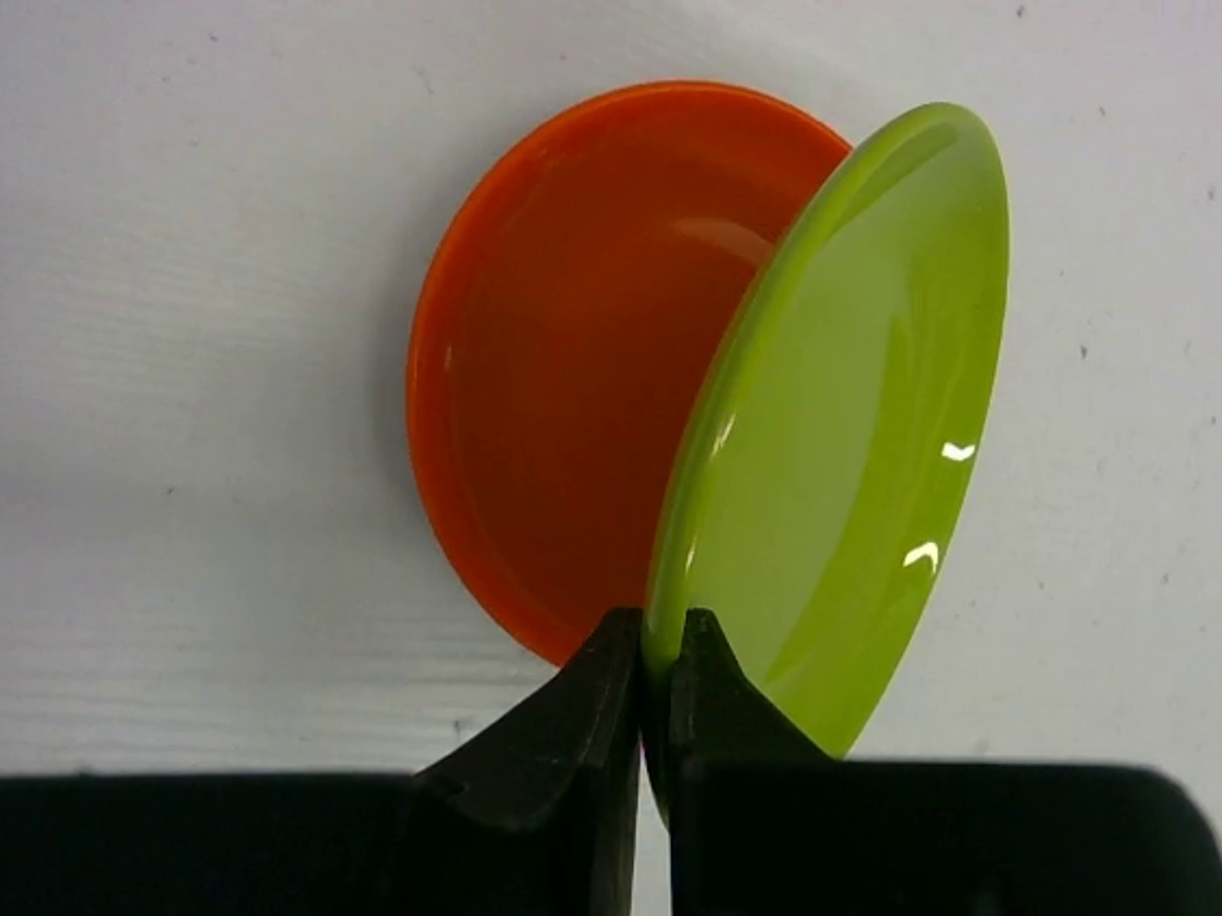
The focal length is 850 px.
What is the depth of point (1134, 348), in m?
0.298
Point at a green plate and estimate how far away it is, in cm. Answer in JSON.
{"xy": [828, 454], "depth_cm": 18.9}
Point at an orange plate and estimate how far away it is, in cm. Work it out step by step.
Position in the image: (591, 272)
Edge pixels: (467, 584), (696, 82)
Span in the image = sqrt((696 - 467)**2 + (584 - 82)**2) = 552 px
Physical span ~ 12.5 cm
Distance = focal length * physical span / span in the image = 850 * 12.5 / 552 = 19.2 cm
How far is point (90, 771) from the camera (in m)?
0.188
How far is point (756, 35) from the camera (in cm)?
22.2
